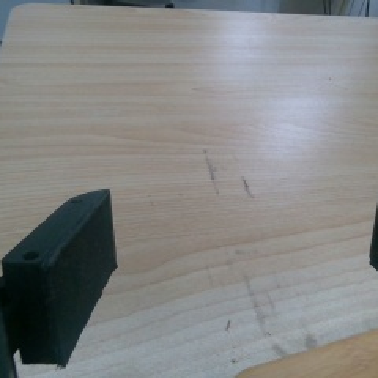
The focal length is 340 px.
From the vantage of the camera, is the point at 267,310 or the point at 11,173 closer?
the point at 267,310

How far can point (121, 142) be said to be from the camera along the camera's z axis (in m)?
0.24

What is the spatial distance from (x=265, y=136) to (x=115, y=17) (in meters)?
0.24

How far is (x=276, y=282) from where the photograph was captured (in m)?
0.18

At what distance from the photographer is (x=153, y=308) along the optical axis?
6.53 inches

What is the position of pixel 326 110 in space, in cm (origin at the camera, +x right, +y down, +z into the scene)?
(12.4, -7.0, 30.0)

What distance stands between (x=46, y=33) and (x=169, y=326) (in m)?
0.31

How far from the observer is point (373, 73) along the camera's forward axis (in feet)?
1.19

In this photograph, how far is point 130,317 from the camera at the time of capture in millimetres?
162

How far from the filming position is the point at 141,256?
184 millimetres

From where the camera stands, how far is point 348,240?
203mm

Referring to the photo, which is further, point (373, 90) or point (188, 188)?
point (373, 90)

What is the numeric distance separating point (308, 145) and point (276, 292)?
13.2 cm

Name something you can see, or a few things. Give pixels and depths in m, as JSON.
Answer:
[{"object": "board", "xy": [361, 358], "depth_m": 0.144}]

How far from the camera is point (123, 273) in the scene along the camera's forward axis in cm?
17.7

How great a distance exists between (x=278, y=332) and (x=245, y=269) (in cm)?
3.6

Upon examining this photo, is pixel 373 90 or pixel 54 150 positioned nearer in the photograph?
pixel 54 150

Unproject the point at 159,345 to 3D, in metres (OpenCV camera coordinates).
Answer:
(-0.013, 0.071, 0.154)
